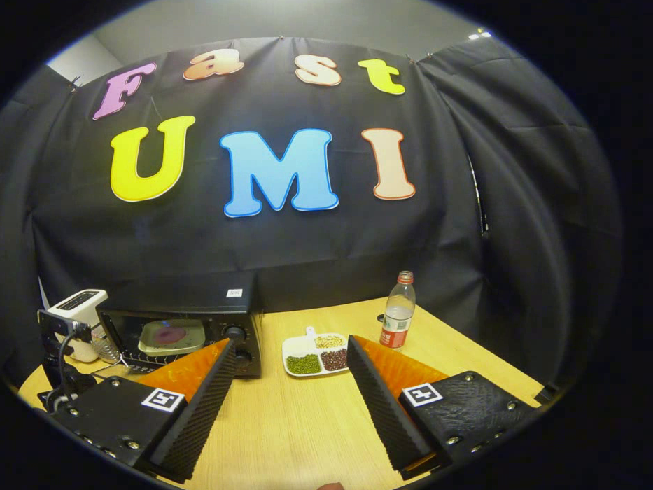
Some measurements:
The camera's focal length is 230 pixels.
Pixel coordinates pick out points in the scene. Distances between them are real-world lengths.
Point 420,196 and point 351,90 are 54.6 cm apart.
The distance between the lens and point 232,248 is 66.0 cm.
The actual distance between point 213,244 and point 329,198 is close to 41.3 cm.
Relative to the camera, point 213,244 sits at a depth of 63.9 cm.
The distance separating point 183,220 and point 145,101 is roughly 57.0 cm.
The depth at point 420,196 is 83.3 cm.
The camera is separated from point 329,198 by 72.8 cm.
